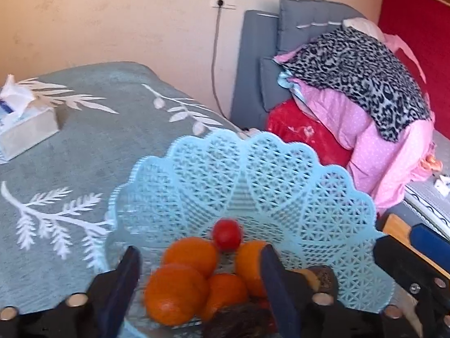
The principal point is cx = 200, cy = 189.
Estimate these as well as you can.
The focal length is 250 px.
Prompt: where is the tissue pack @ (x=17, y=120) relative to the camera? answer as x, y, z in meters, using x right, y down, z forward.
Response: -0.230, -0.081, 0.250

